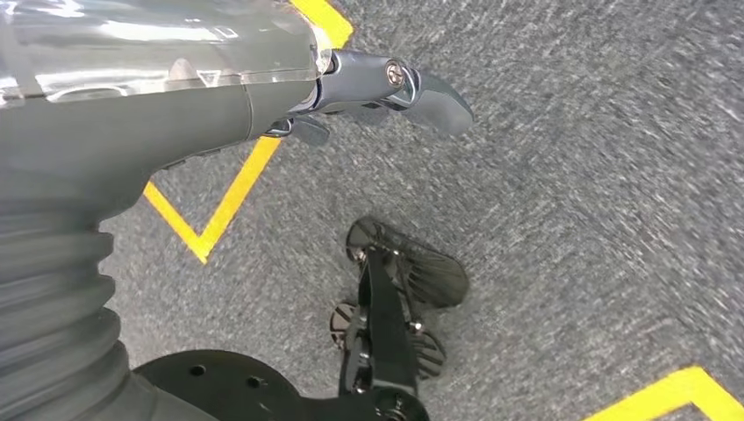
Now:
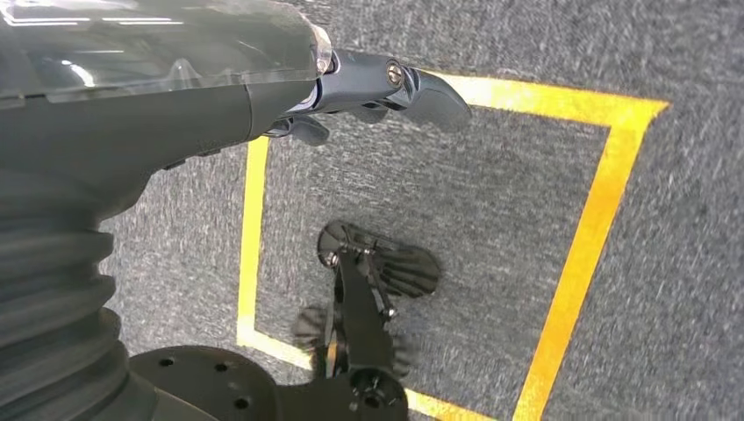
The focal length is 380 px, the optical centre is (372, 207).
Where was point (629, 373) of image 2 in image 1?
out of view
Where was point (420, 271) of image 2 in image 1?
moved
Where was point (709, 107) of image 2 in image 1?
out of view
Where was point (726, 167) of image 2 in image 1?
out of view
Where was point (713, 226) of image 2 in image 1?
out of view
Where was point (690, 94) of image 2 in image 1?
out of view
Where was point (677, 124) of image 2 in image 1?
out of view
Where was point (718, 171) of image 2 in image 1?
out of view
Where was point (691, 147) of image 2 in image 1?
out of view
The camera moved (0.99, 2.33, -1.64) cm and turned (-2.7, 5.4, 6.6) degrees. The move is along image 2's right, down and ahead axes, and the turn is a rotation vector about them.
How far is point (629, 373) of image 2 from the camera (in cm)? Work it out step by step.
Same point in image 1: out of view, so can't triangulate
Estimated depth ≈ 11.4 cm
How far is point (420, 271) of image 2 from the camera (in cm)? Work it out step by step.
Same point in image 1: it moved, so can't triangulate
Estimated depth ≈ 12.6 cm
